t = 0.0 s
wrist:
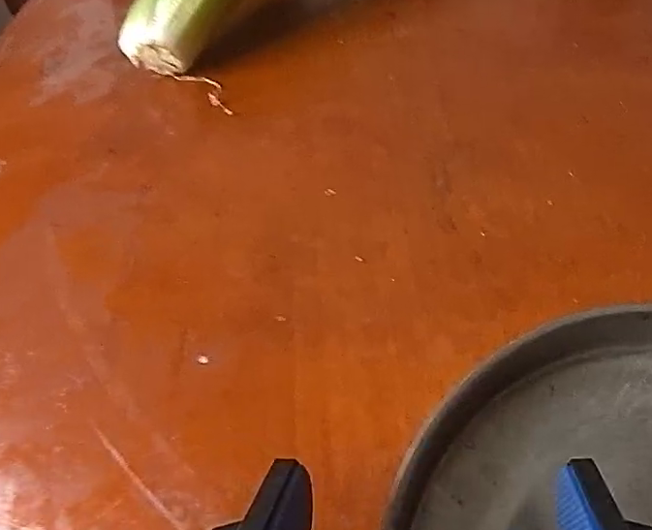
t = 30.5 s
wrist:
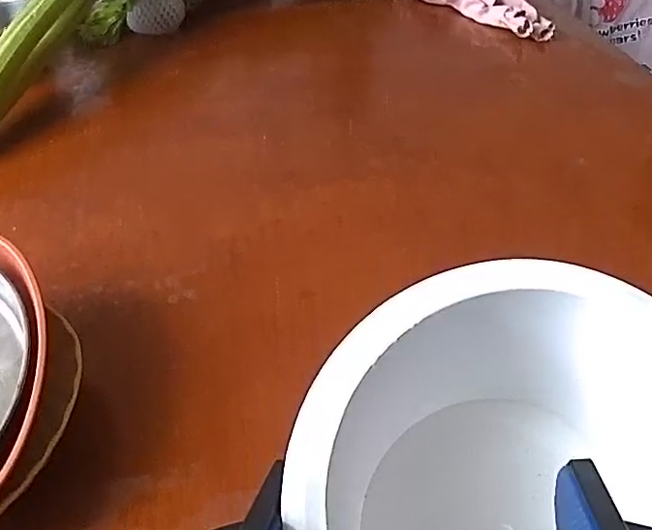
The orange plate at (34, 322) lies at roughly 23.2 cm from the camera.
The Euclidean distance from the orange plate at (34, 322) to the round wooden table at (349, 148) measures 24.7 cm.
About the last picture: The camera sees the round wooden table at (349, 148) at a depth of 40.8 cm.
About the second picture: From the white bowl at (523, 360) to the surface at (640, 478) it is 4.6 cm.
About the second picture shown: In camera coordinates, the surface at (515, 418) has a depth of 14.5 cm.
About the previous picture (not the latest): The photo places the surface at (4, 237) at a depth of 23.7 cm.
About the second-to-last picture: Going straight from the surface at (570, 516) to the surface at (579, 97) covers 19.5 cm.
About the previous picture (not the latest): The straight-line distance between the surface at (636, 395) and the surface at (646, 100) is 15.2 cm.
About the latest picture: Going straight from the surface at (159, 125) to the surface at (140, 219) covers 12.0 cm.
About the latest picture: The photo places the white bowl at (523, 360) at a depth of 13.9 cm.
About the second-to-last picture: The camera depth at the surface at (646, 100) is 23.1 cm.
